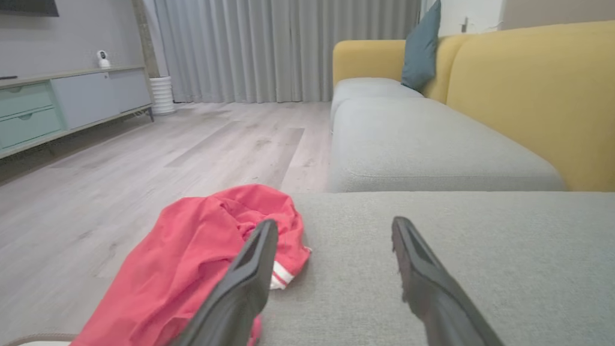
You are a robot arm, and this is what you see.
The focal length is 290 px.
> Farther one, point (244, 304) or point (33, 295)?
Point (33, 295)
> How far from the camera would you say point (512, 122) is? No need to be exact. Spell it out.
Ninety-three centimetres
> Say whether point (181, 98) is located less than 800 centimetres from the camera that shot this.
Yes
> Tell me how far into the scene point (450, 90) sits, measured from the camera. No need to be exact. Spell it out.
One hundred fifty-four centimetres
